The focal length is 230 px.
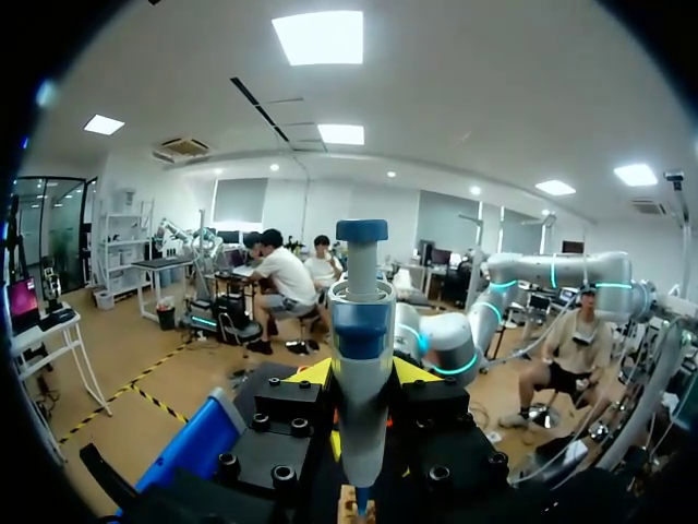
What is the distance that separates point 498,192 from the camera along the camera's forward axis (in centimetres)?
392.4

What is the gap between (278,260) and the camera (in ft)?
7.13

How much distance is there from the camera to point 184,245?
6.817ft

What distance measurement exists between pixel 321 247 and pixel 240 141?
2235mm

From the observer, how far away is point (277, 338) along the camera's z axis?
258.5cm

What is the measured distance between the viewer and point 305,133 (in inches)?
109.30

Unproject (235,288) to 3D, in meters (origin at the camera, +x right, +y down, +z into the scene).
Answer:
(-1.814, 0.232, 3.020)

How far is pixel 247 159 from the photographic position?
3482 mm

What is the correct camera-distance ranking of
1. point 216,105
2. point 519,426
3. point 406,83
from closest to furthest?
point 519,426 < point 406,83 < point 216,105

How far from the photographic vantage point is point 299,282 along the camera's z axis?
2.28m

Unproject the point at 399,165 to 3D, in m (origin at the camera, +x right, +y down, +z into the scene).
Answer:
(0.673, -1.813, 3.580)

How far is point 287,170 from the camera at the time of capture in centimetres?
443.2

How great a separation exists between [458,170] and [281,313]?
139.57 inches

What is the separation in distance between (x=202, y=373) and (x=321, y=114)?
9.641ft

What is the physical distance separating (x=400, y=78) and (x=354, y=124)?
1147 mm

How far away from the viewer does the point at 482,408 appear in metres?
1.51

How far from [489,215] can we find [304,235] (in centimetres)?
478.8

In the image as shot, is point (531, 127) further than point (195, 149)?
No

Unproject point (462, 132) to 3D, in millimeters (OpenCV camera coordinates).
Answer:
(1228, -1669, 2193)

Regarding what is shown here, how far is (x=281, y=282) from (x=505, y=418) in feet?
7.84

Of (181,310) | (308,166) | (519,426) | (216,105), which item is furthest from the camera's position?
(308,166)

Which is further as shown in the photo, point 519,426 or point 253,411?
point 519,426

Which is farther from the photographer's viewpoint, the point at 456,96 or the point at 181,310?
the point at 181,310
